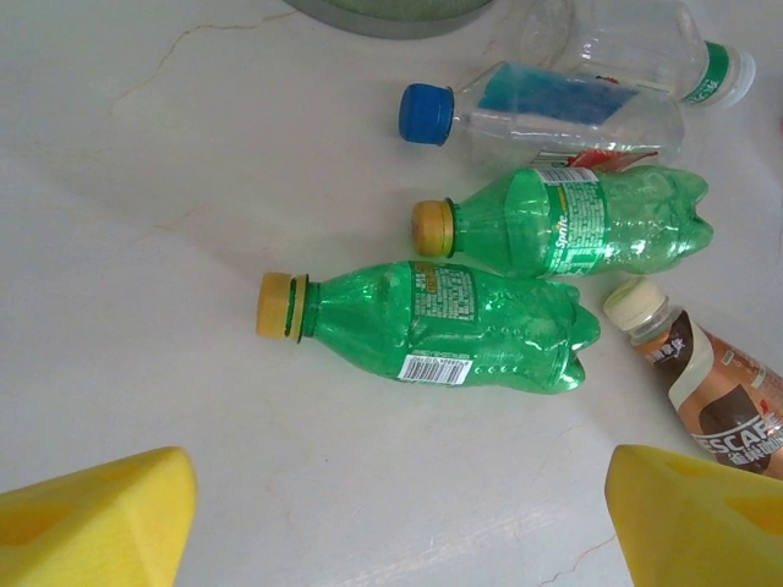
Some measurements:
**If the gripper moved right, as seen from its wrist camera, would that carry it toward the latter bottle at (727, 396)?**
Yes.

**To line the latter bottle at (727, 396) up vertically with the yellow cap at (433, 219) in the picture, must the latter bottle at (727, 396) slide to the right?**
No.

**Suppose a robot drags the Fiji bottle at (520, 116) a little to the right. Relative to the image, is that toward the centre or away from the centre?**
Away from the centre.

**The Fiji bottle at (520, 116) sits toward which compass direction, east or west, if this photo was taken with the camera level and looking north?**
East.

